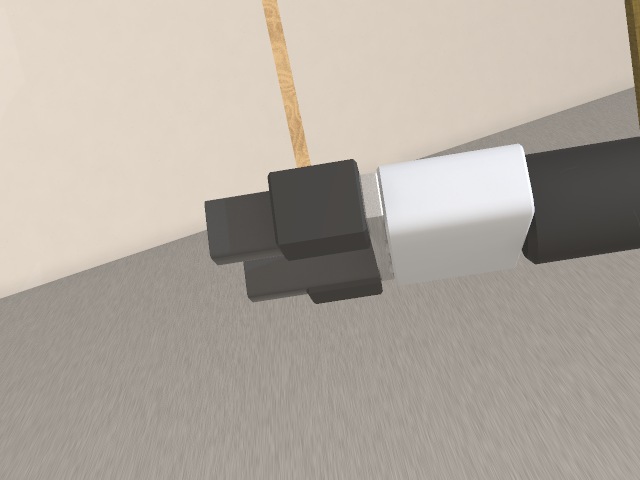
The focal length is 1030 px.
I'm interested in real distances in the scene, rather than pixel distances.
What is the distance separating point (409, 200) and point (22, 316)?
2.727m

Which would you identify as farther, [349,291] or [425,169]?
[349,291]

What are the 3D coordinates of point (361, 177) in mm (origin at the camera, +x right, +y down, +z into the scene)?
(14, -21, 338)

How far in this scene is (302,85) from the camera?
3601 millimetres

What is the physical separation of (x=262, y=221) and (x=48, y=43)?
295.8 centimetres

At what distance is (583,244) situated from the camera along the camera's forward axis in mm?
367

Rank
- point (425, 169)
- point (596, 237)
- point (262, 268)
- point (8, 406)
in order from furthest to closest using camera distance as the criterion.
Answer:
point (8, 406), point (262, 268), point (596, 237), point (425, 169)

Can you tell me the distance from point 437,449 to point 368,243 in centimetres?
138.2

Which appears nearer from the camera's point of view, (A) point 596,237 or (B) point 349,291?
(A) point 596,237

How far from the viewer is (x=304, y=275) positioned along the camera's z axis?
0.414m

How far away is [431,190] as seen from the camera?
1.115 ft

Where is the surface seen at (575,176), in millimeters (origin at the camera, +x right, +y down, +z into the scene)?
(90, -22, 362)

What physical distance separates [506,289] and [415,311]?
214 millimetres

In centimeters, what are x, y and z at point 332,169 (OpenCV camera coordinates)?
(0.4, -2.3, 33.7)

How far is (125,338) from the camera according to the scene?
2543 millimetres

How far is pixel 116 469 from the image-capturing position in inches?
72.60

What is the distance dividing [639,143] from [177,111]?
3086mm

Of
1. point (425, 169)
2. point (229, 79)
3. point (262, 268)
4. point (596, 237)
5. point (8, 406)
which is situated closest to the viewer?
point (425, 169)

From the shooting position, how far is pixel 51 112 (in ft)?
10.375

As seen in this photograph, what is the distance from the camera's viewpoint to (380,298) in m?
2.448

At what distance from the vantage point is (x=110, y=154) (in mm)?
3275

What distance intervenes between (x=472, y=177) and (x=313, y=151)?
3.332 metres
